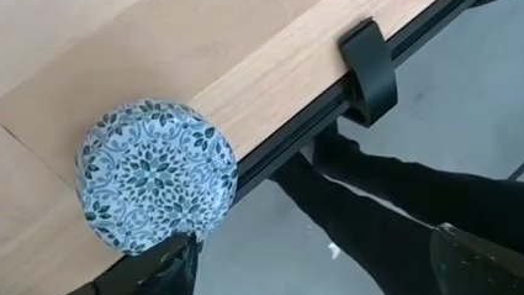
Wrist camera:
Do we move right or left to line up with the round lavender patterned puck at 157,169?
Left, that's it.

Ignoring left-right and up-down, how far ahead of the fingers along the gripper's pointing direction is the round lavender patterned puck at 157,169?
0.044 metres.

